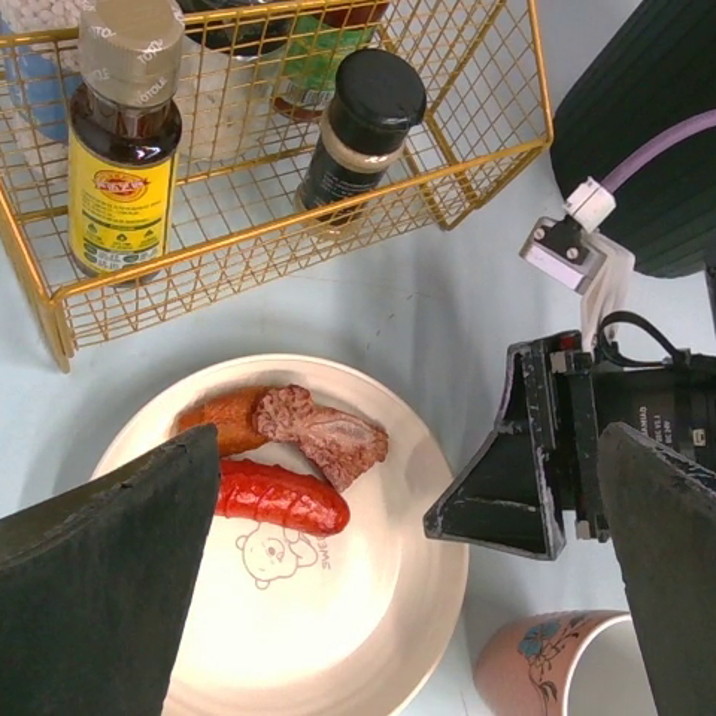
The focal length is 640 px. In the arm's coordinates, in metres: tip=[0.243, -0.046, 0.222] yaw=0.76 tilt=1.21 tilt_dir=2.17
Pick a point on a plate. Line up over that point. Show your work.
Plate: at (345, 627)
Where the gripper would land: (263, 505)
Gap right in the picture ≈ 0.053 m
Gap up in the picture ≈ -0.060 m
Picture right, in the arm's axes = (cos(yaw), sin(yaw)) = (cos(0.76), sin(0.76)) = (0.725, 0.689)
Picture up, in the arm's axes = (-sin(yaw), cos(yaw)) = (-0.689, 0.725)
Move = gap right × picture right + gap up × picture up = 0.053 × (0.725, 0.689) + (-0.060) × (-0.689, 0.725) = (0.080, -0.007) m
New position = tip + move = (0.243, -0.046) + (0.080, -0.007) = (0.323, -0.053) m
Distance to move = √(0.080² + (-0.007)²) = 0.080 m
Lined up before the move (within 0.02 m)? 0.080 ≥ 0.02, so no
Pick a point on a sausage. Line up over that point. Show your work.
Sausage: at (278, 495)
Where the gripper would land: (263, 505)
Gap right in the picture ≈ 0.007 m
Gap up in the picture ≈ 0.006 m
Picture right, in the arm's axes = (cos(yaw), sin(yaw)) = (cos(0.76), sin(0.76)) = (0.725, 0.689)
Picture up, in the arm's axes = (-sin(yaw), cos(yaw)) = (-0.689, 0.725)
Move = gap right × picture right + gap up × picture up = 0.007 × (0.725, 0.689) + 0.006 × (-0.689, 0.725) = (0.001, 0.009) m
New position = tip + move = (0.243, -0.046) + (0.001, 0.009) = (0.244, -0.037) m
Distance to move = √(0.001² + 0.009²) = 0.009 m
Lined up before the move (within 0.02 m)? 0.009 < 0.02, so yes
